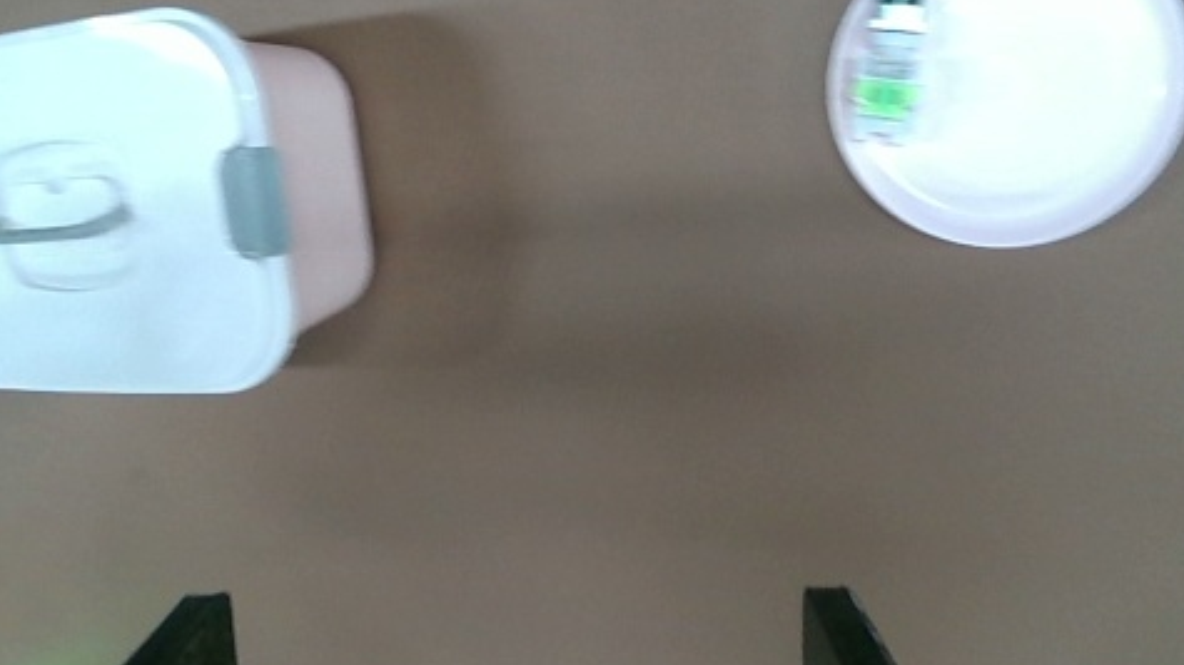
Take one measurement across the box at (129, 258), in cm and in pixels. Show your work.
Actual span ≈ 23.8 cm
Edge pixels: (94, 19), (150, 393)
Span in pixels = √((150 - 94)² + (393 - 19)²) = 378 px
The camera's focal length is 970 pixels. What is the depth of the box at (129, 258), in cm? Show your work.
Depth = focal length × actual span / span in pixels = 970 × 23.8 / 378 = 61.1 cm
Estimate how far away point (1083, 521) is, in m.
0.574
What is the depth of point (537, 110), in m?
0.652
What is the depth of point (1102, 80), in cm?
52.3
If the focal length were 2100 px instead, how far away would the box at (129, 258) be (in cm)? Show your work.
Depth = focal length × actual span / span in pixels = 2100 × 23.8 / 378 = 132.2 cm
